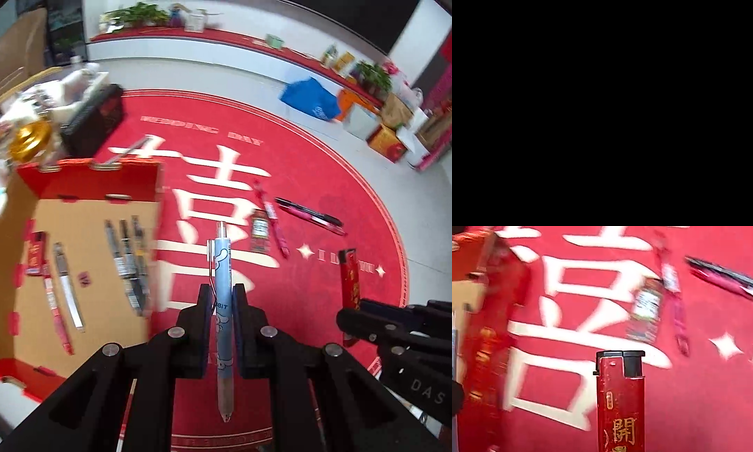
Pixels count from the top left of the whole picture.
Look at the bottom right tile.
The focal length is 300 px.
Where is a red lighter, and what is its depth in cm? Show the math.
Pixel: (621, 423)
Endpoints: (598, 441), (644, 439)
Span in the image = √((644 − 598)² + (441 − 439)²) = 46 px
Physical span ≈ 1.9 cm
Distance from the camera = focal length × physical span / span in the image = 300 × 1.9 / 46 = 12.4 cm
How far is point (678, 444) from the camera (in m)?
0.27
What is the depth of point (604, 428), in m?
0.12
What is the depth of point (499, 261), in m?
0.26
